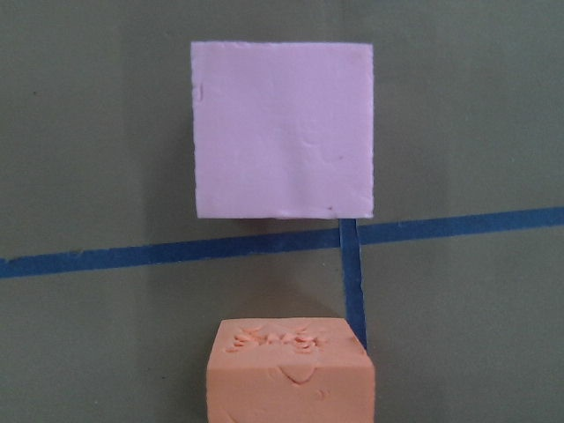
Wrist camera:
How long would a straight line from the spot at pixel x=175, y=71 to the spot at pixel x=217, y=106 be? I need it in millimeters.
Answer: 70mm.
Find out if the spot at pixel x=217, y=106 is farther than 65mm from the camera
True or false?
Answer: True.
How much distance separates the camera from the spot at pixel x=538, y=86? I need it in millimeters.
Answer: 208mm.
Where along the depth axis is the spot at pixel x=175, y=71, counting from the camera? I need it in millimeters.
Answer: 196mm.
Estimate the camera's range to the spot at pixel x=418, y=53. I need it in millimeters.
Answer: 203mm.
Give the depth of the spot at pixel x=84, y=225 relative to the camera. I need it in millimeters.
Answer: 197mm.
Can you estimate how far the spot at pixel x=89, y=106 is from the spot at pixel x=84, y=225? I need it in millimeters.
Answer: 57mm.
